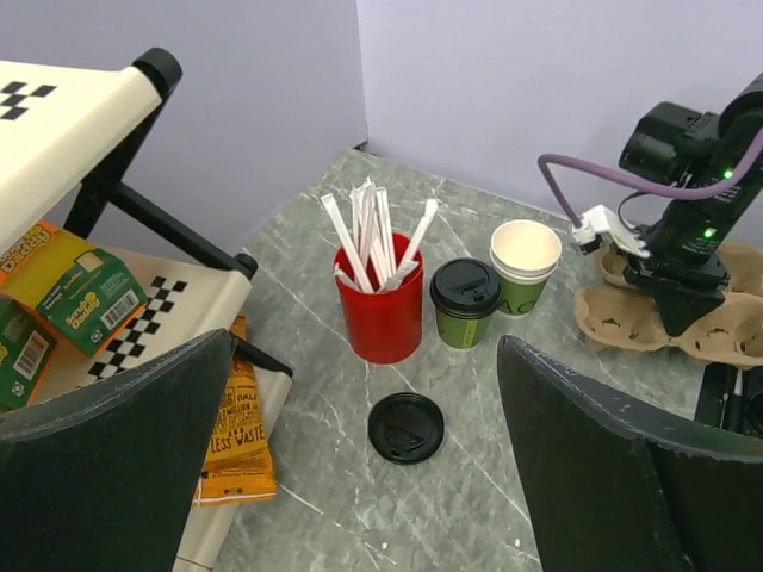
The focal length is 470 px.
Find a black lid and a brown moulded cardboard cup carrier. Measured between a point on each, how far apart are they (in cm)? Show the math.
Black lid: pixel (407, 423), depth ≈ 57.1 cm
Brown moulded cardboard cup carrier: pixel (615, 316), depth ≈ 59.7 cm
Gap in the image plane ≈ 30.0 cm
Depth gap = 59.7 − 57.1 = 2.6 cm
Distance = √(gap in the image plane² + depth gap²) = √(30.0² + 2.6²) = 30.1 cm
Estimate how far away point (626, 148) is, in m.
0.47
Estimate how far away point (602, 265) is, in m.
0.62
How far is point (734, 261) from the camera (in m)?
0.58
